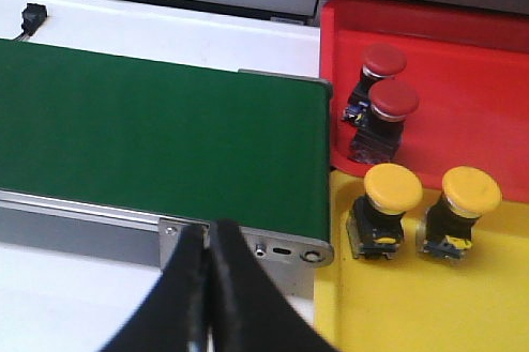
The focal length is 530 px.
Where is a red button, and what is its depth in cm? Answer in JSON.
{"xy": [382, 58], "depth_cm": 44.4}
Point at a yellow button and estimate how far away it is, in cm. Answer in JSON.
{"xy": [392, 186], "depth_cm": 35.3}
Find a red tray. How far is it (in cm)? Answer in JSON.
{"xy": [480, 67], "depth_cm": 55.8}
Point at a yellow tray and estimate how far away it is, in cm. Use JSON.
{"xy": [425, 322], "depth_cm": 36.6}
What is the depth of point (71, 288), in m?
0.379
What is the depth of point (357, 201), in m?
0.392
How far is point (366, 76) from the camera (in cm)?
45.3
